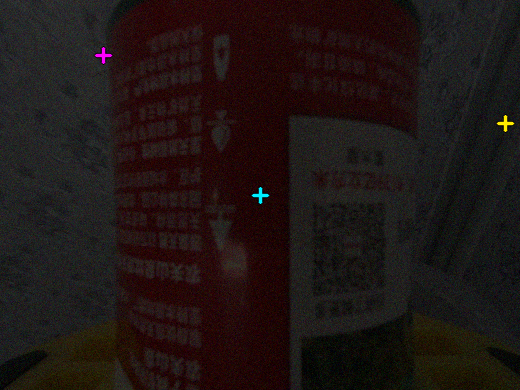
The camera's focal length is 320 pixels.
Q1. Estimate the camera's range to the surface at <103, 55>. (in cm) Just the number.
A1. 23.3

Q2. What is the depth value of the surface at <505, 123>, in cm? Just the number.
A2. 28.9

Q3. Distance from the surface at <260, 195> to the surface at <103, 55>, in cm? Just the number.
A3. 24.1

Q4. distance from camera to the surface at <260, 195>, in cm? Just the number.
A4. 4.9

